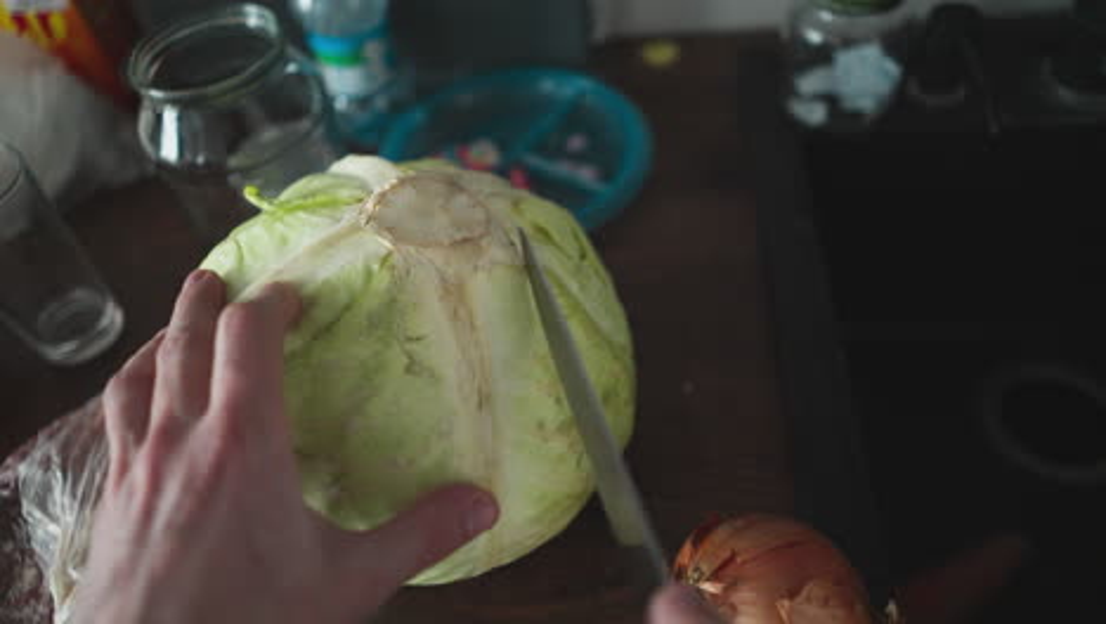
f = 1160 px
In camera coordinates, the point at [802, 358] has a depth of 0.729 m.
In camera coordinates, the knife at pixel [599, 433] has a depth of 0.561 m.
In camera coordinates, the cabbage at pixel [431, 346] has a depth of 0.555 m.
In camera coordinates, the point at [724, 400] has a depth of 0.734 m.
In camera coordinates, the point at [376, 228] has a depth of 0.561 m.
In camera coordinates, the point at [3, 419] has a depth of 0.766 m.
